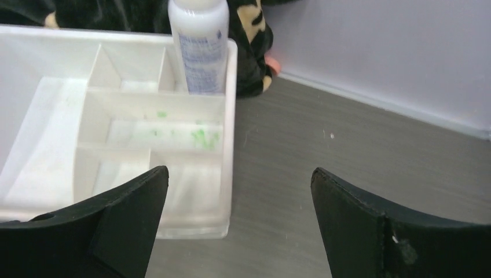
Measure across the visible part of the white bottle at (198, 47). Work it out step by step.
Physical size ≈ 4.0 cm
Edge pixels: (175, 47), (227, 47)
Apparent size = 227 - 175 = 52 px
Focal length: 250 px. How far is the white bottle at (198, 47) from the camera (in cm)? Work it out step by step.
Distance from the camera = focal length * physical size / apparent size = 250 * 4.0 / 52 = 19.2 cm
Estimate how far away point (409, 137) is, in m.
0.520
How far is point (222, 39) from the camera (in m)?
0.189
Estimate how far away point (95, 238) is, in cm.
7.7
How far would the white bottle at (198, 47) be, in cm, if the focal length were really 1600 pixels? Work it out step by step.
Distance from the camera = focal length * physical size / apparent size = 1600 * 4.0 / 52 = 123.1 cm
